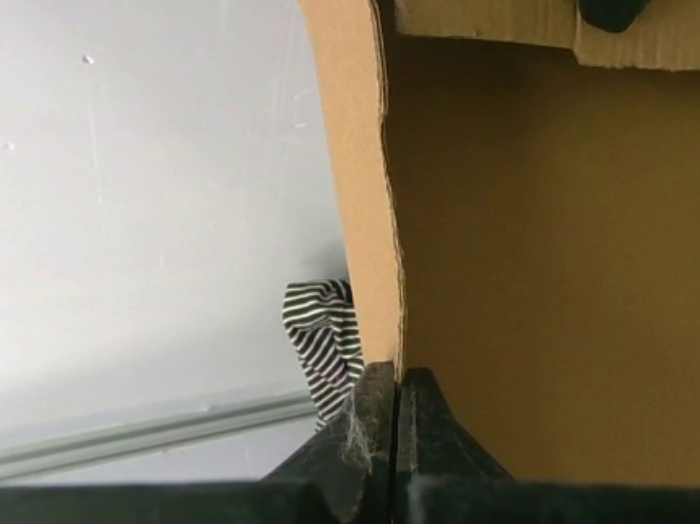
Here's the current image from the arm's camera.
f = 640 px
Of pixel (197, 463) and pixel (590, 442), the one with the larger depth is pixel (197, 463).
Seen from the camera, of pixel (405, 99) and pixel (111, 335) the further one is pixel (111, 335).
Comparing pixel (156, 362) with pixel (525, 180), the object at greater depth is pixel (156, 362).
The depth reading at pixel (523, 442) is 20.2 cm.
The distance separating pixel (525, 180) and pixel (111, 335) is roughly 53.2 cm.
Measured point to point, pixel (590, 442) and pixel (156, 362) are 57.3 cm apart.
